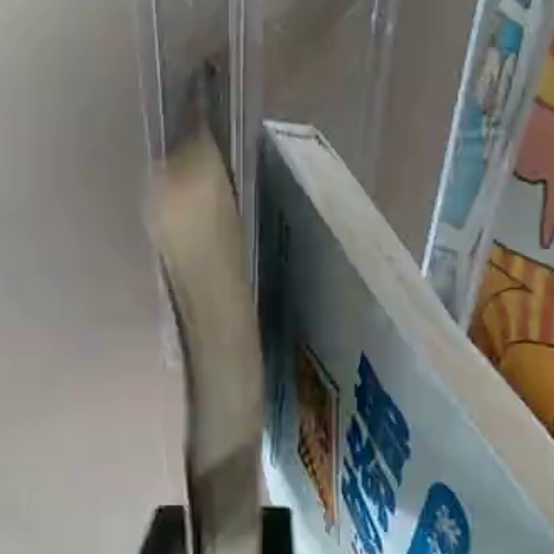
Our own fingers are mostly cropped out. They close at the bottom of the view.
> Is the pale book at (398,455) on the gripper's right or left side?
right
